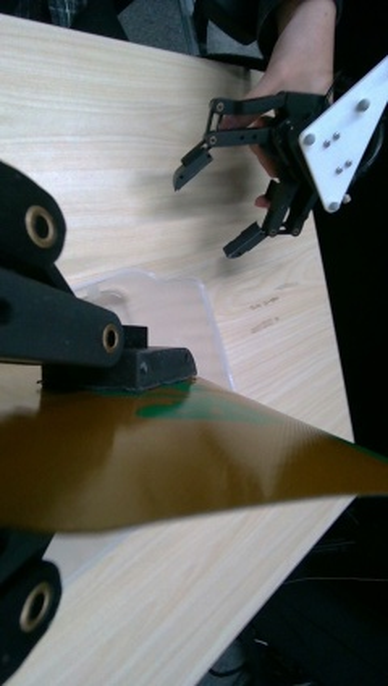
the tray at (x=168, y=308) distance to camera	270 mm
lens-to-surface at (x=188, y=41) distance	1105 mm
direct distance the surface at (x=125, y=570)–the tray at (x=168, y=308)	232 mm
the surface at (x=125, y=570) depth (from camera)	305 mm
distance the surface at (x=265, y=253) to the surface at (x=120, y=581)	364 mm
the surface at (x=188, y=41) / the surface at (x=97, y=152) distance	1143 mm
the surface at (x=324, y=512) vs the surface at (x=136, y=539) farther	The surface at (x=324, y=512)
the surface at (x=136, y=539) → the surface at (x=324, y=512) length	303 mm
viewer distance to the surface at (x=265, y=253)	415 mm
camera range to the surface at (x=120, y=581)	303 mm
